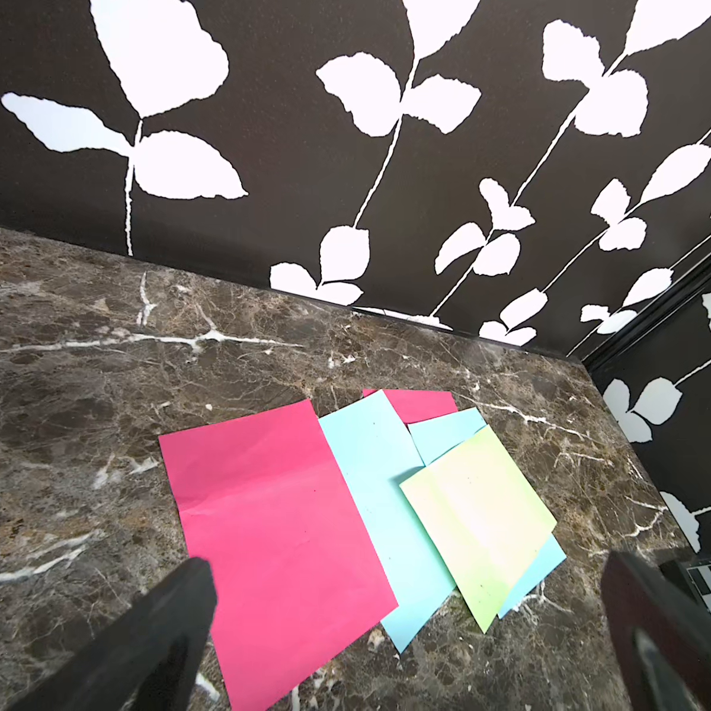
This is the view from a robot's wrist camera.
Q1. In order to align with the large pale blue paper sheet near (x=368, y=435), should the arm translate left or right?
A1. Left

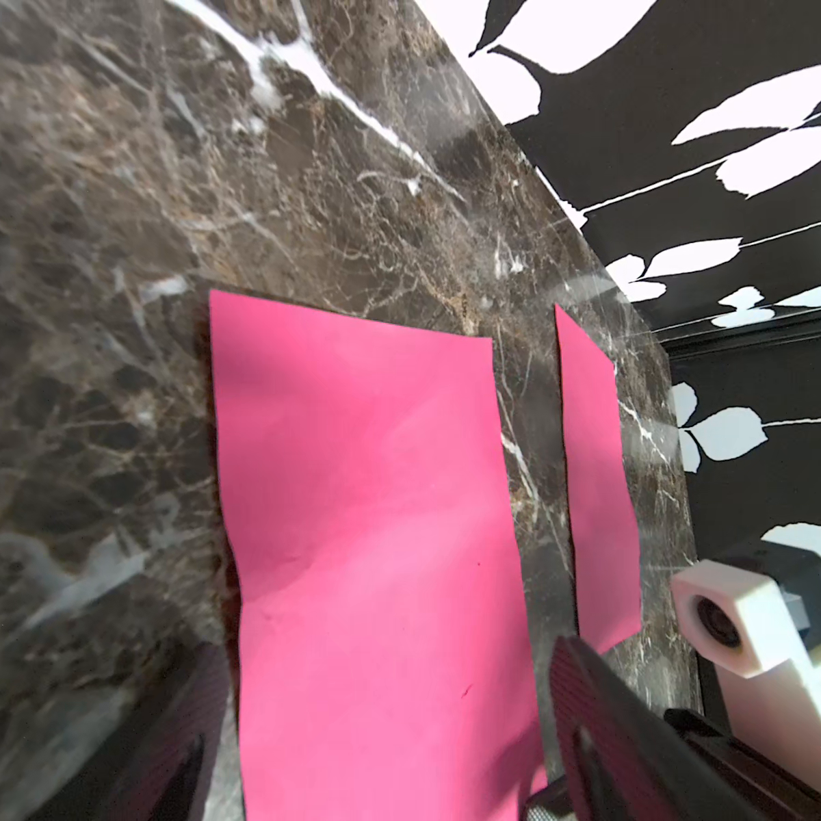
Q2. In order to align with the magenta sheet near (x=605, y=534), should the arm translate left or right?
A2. Right

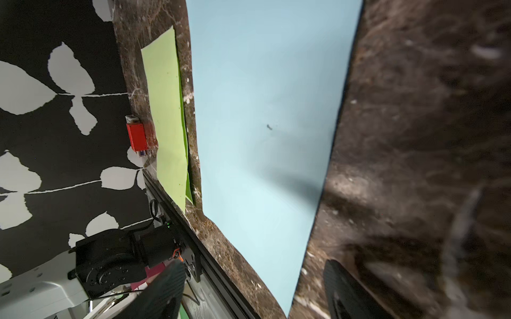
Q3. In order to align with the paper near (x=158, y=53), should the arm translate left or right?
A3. Left

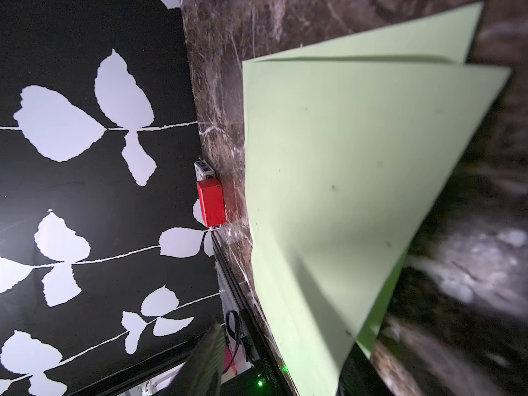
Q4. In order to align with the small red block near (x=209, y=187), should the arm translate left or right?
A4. Left

